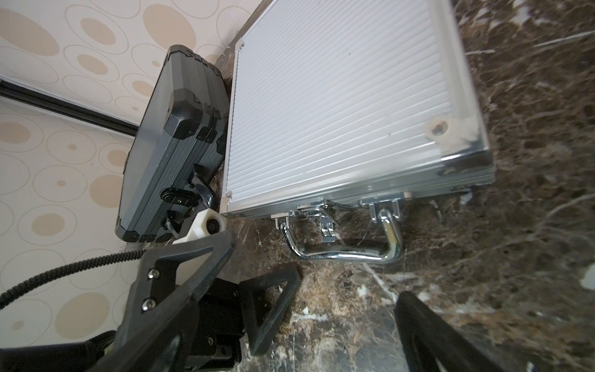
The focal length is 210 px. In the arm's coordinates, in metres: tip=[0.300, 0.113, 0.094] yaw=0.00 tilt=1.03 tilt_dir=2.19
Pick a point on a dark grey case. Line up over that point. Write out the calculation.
Dark grey case: pixel (180, 140)
Spot straight below the gripper: (377, 286)
Offset right in the picture ≈ -0.235 m
Offset up in the picture ≈ 0.167 m
Picture right, in the arm's axes = (cos(yaw), sin(yaw)) = (cos(0.00), sin(0.00)) = (1.000, 0.000)
Picture up, in the arm's axes = (-sin(yaw), cos(yaw)) = (0.000, 1.000)
Move = offset right · picture right + offset up · picture up = -0.235 · (1.000, 0.000) + 0.167 · (0.000, 1.000) = (-0.235, 0.167) m
New position = tip + move = (0.300, 0.113) + (-0.235, 0.167) = (0.065, 0.280) m
Distance to move = √((-0.235)² + 0.167²) = 0.288 m
Lined up already (within 0.02 m)? 0.288 ≥ 0.02, so no
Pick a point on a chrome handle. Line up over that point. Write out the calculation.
Chrome handle: pixel (352, 253)
Spot straight below the gripper: (377, 286)
Offset right in the picture ≈ -0.014 m
Offset up in the picture ≈ 0.021 m
Picture right, in the arm's axes = (cos(yaw), sin(yaw)) = (cos(0.00), sin(0.00)) = (1.000, 0.000)
Picture up, in the arm's axes = (-sin(yaw), cos(yaw)) = (0.000, 1.000)
Move = offset right · picture right + offset up · picture up = -0.014 · (1.000, 0.000) + 0.021 · (0.000, 1.000) = (-0.014, 0.021) m
New position = tip + move = (0.300, 0.113) + (-0.014, 0.021) = (0.286, 0.134) m
Distance to move = √((-0.014)² + 0.021²) = 0.025 m
Lined up already (within 0.02 m)? 0.025 ≥ 0.02, so no
